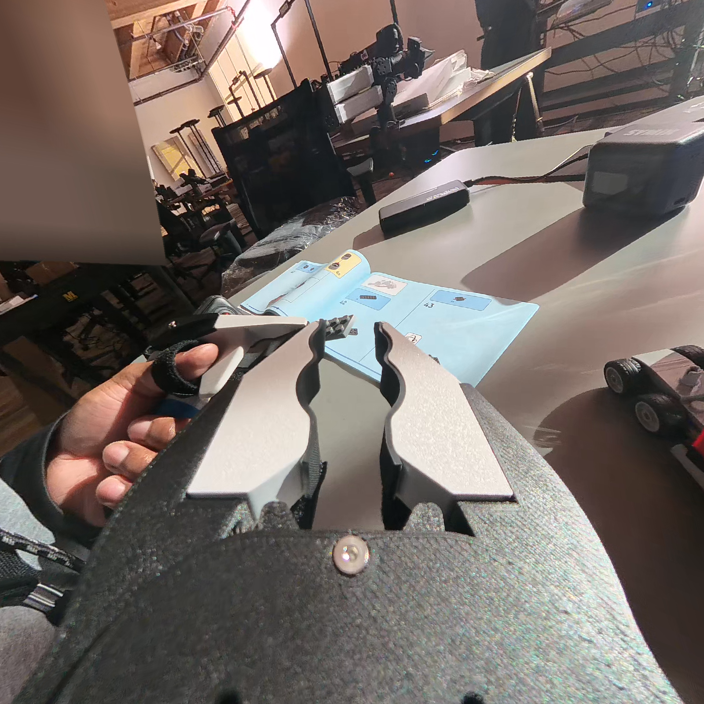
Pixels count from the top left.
Operator: Say whether the open light-blue instruction booklet seen at (x=438, y=316) is located less than 10 centimetres from the camera that shot this.
Robot: no
Operator: Is it the spot at pixel (x=119, y=340) or the grey table seen at (x=571, y=266) that's closer to the camera?
Robot: the grey table seen at (x=571, y=266)
Operator: between the spot at pixel (x=553, y=338) and the black box seen at (x=644, y=171) which is further from camera
Robot: the black box seen at (x=644, y=171)
Operator: If I'm looking through this camera, how far away is the spot at pixel (x=216, y=529)? A rough figure will do. Say it as you would aloud.
Robot: six centimetres
Operator: The spot at pixel (x=30, y=276) — depth? A rough figure will do. Say it as you would aloud.
Robot: one hundred seventy-seven centimetres
Operator: Guess how far the spot at pixel (x=572, y=444) is from the lens. A rough figure will do. Say it as you would aloud.
Robot: sixteen centimetres
